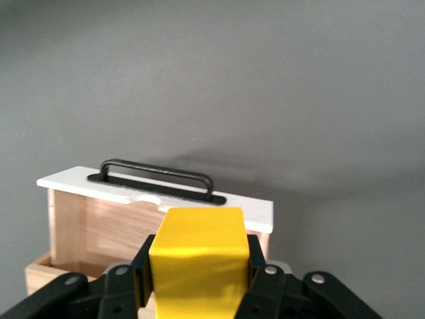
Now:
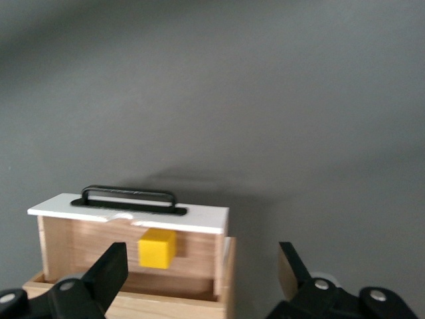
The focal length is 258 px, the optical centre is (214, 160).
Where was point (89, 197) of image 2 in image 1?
[108, 173]
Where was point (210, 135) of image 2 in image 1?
[253, 116]
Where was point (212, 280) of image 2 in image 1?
hidden
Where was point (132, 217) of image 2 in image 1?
[159, 201]
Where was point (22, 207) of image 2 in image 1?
[33, 178]
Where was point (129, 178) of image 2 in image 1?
[153, 157]
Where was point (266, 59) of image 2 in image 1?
[334, 27]
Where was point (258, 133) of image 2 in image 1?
[311, 118]
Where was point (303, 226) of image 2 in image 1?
[351, 232]
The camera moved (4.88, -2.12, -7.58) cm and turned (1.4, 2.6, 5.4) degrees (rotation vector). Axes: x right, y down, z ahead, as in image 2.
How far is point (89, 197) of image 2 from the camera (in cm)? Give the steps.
Same point in image 1: (108, 173)
Lens distortion: small
With the camera's turn undone = (108, 173) rotated by (-1.4, -2.6, -5.4) degrees = (96, 190)
Shift in x = 96 − 89 = 7 px, too small to triangulate
Depth ≈ 44.0 cm
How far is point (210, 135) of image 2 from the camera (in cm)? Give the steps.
Same point in image 1: (253, 116)
Lens distortion: small
With the camera's turn undone = (253, 116) rotated by (-1.4, -2.6, -5.4) degrees = (237, 120)
Shift in x = 237 − 210 = 27 px
Pixels from centre = 237 − 214 = 23 px
Depth = (focal length × move right − pixels from centre × move ahead) ÷ shift = (258 × 4.88 − 23 × (-7.58)) ÷ 27 = (1259.04 − (-174.34)) ÷ 27 = 1433.38 ÷ 27 = 53.1 cm
